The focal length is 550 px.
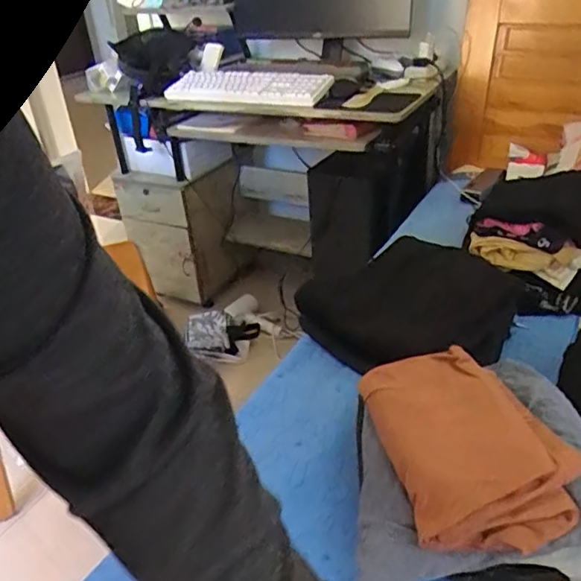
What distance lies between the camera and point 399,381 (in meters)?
0.667

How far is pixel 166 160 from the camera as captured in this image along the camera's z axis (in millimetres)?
1674

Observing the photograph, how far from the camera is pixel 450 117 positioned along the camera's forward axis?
5.649ft

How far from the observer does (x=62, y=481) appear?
1.010 feet

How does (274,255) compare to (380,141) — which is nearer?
(380,141)

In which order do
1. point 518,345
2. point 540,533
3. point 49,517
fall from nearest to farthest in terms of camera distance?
point 540,533 → point 518,345 → point 49,517

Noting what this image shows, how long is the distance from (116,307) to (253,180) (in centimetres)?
171.0

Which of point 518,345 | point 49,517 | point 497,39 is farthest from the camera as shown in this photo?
point 497,39

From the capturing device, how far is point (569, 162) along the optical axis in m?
1.292

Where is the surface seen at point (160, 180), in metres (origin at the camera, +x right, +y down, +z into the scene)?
(-0.403, -0.341, 1.709)

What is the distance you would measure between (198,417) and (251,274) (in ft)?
5.241

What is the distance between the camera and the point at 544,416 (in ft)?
2.025

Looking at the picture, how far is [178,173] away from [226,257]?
0.405m

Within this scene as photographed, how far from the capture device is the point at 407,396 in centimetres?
62.8

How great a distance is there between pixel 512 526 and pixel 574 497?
70mm

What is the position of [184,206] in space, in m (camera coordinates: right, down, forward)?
(-0.334, -0.264, 1.735)

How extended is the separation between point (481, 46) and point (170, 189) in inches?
38.71

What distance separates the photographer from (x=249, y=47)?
1.903 m

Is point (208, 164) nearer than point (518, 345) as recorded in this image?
No

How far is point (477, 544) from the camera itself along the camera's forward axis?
1.706 feet

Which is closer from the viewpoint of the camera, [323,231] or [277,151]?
[323,231]

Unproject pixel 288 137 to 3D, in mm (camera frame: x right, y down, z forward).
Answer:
(-5, -400, 1440)

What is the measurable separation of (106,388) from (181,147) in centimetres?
146.3
